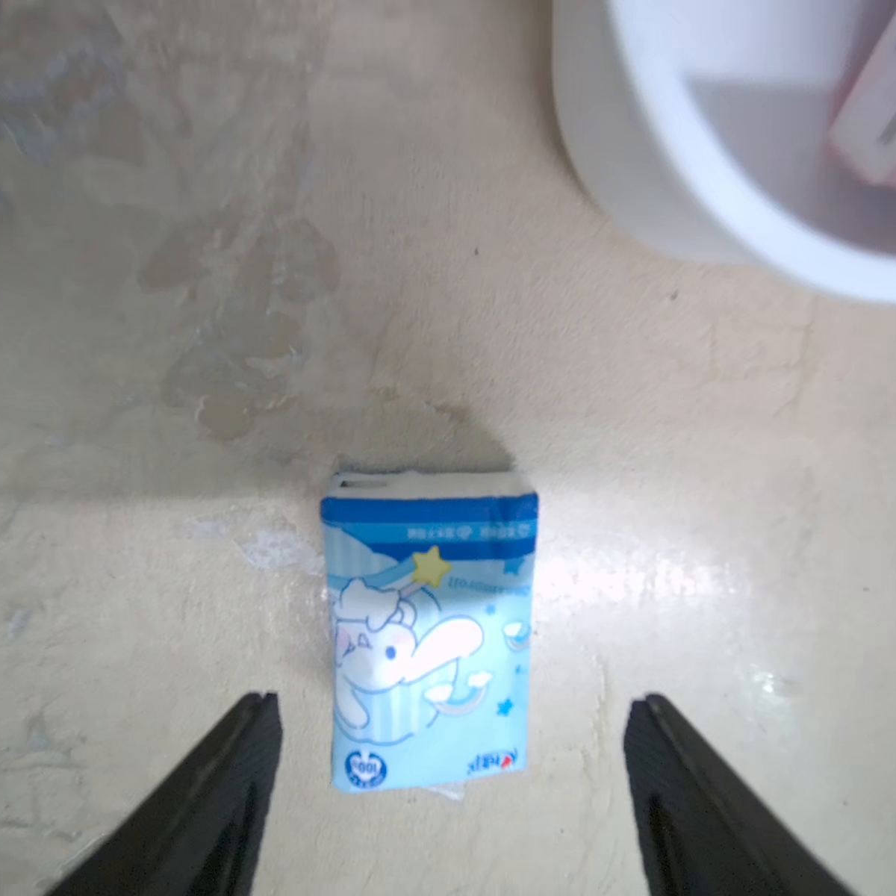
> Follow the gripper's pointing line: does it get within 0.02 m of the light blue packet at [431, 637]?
Yes.
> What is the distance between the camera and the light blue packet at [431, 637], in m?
I'd estimate 0.115 m.
